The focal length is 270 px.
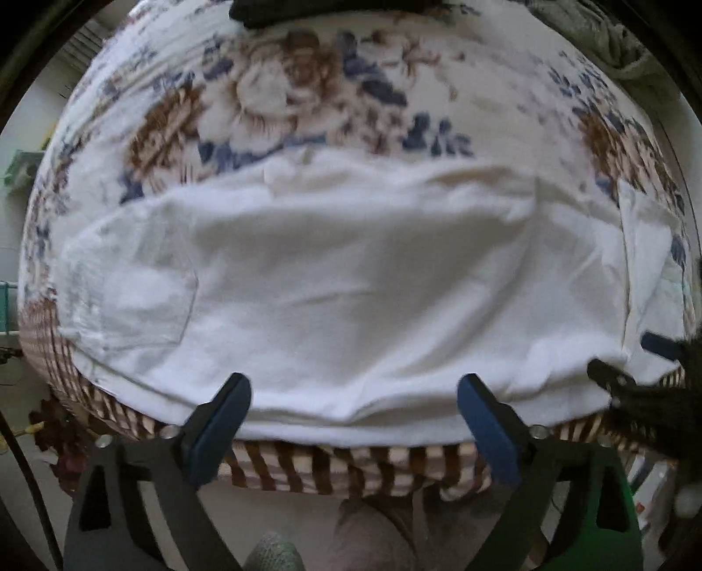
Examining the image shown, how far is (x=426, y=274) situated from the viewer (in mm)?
205

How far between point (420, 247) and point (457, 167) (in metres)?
0.084

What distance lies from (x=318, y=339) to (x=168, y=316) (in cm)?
15.9

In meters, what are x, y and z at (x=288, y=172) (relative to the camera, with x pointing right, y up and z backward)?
(-0.058, 0.110, -0.210)

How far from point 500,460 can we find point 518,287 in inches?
6.90

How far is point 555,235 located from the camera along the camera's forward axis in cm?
19.3

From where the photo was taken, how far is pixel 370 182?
20.9cm

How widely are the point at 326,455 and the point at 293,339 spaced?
10.6 cm

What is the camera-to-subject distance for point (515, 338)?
0.195 meters

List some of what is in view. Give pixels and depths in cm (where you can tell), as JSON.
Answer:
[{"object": "floral bed", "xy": [307, 88], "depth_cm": 21.4}, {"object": "white pants", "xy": [351, 282], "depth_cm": 20.9}, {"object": "dark garment", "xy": [281, 11]}]

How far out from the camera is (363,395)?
0.200 meters

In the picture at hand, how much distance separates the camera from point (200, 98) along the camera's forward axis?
0.740ft

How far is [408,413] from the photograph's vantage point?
19.5 cm

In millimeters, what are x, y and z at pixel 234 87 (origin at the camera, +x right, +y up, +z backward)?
(-144, 252, -221)

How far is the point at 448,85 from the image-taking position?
20.2 centimetres
